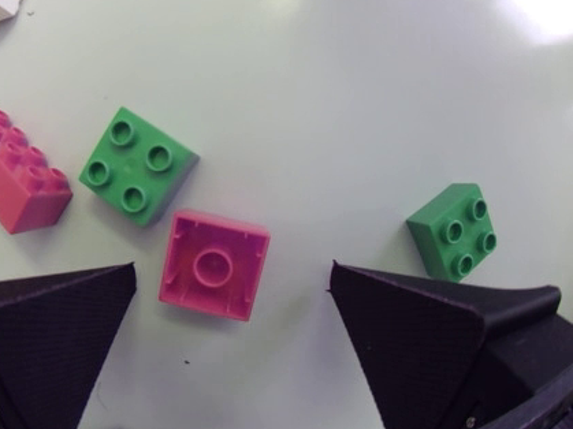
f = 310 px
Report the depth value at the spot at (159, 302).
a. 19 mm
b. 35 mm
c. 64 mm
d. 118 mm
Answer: d
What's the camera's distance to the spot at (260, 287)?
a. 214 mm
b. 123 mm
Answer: b
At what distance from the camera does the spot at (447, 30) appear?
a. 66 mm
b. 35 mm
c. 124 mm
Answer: c
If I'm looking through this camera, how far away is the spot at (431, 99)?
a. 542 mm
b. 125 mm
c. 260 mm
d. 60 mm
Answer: b
